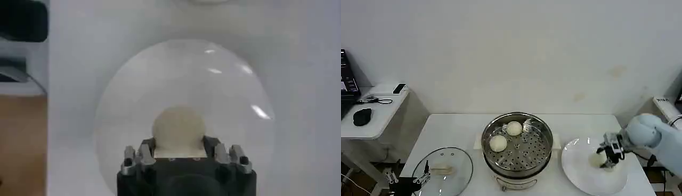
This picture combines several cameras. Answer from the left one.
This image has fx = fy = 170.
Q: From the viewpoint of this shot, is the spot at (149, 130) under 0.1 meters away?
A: No
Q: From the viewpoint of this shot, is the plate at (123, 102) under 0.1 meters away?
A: No
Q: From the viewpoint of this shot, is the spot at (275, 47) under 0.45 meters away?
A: Yes
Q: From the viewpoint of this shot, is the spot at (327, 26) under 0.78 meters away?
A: Yes
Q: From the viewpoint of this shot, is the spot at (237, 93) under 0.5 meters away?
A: Yes
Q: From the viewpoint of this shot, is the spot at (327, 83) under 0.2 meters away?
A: No
